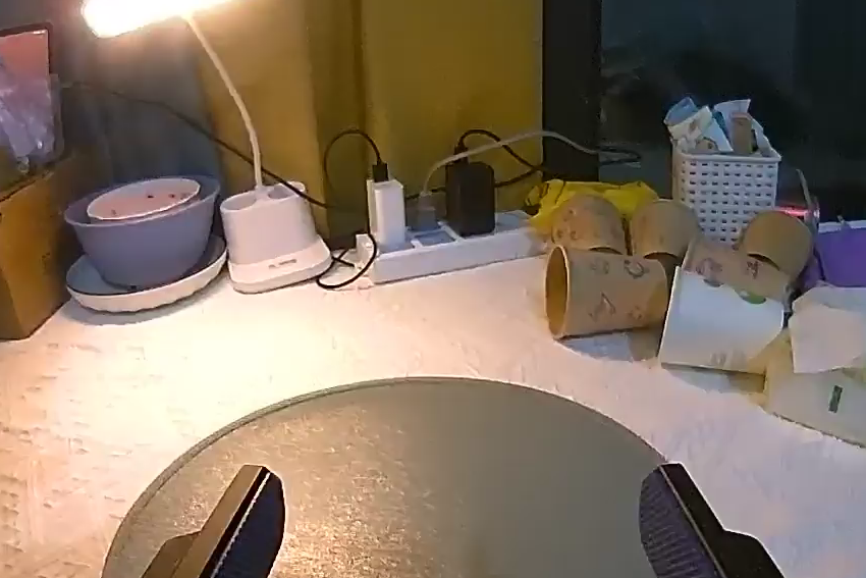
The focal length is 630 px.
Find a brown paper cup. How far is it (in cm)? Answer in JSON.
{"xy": [591, 290], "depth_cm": 44.9}
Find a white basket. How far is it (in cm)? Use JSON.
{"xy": [726, 189], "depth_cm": 54.4}
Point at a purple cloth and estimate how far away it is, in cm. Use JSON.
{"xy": [857, 258], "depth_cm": 49.7}
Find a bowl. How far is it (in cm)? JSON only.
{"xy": [155, 249], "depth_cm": 53.4}
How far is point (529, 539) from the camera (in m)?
0.299
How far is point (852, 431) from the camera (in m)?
0.332
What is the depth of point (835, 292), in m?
0.399
